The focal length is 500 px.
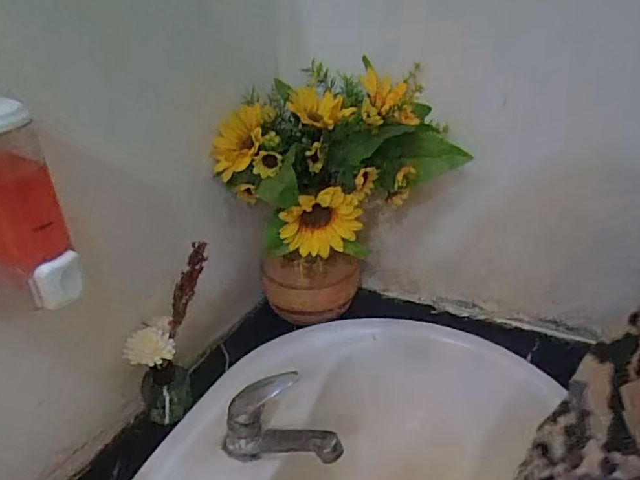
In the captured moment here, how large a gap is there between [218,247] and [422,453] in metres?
0.35

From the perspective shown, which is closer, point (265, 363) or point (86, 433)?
point (86, 433)

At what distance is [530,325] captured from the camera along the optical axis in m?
0.67

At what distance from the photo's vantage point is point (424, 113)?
58.6cm

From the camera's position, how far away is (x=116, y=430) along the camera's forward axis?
53.0cm

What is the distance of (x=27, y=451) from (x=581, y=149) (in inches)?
28.37

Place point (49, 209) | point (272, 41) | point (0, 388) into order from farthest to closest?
point (272, 41), point (0, 388), point (49, 209)

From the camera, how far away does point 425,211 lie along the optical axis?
2.221 ft

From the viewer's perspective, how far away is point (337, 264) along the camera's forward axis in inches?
25.77

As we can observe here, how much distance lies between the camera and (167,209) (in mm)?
533

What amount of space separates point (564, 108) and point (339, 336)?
40.1 cm

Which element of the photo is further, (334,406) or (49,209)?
(334,406)

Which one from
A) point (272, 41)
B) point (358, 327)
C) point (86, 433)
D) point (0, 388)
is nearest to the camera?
point (0, 388)

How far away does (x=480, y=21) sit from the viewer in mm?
457

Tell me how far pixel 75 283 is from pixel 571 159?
62.1 cm

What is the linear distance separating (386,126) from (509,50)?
0.475 ft

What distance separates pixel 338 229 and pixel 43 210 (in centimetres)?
30.4

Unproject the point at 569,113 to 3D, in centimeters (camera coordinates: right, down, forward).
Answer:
(31.2, -15.8, 62.7)

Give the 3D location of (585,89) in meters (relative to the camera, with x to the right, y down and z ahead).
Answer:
(0.319, -0.180, 0.601)

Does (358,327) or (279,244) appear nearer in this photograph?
(279,244)

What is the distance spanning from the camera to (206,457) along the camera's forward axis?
0.50 meters

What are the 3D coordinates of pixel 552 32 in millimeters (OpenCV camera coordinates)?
(241, -215, 519)

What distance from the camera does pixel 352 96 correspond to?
601mm
